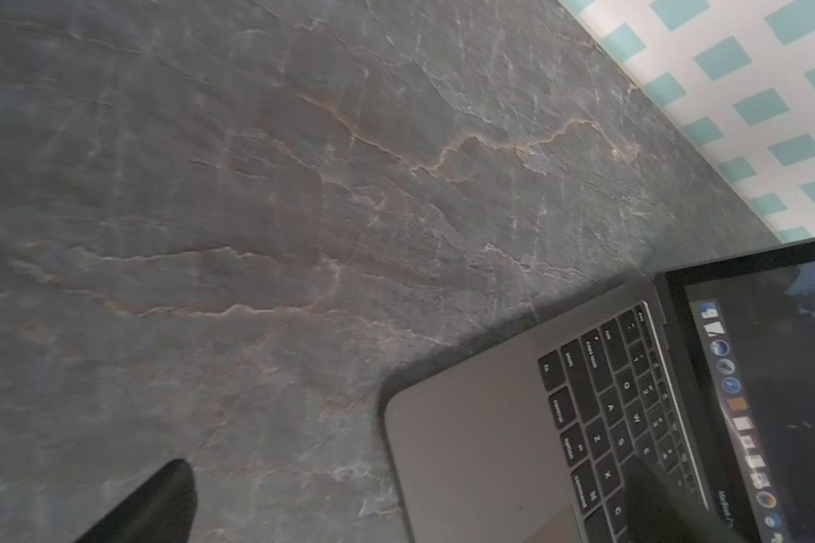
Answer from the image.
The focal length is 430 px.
Query: Along the gripper's axis, how far is the laptop ahead of the jaws?
Result: 129 mm
Query: Determine the left-right offset of the laptop from the fingertips.
Result: 234 mm to the right
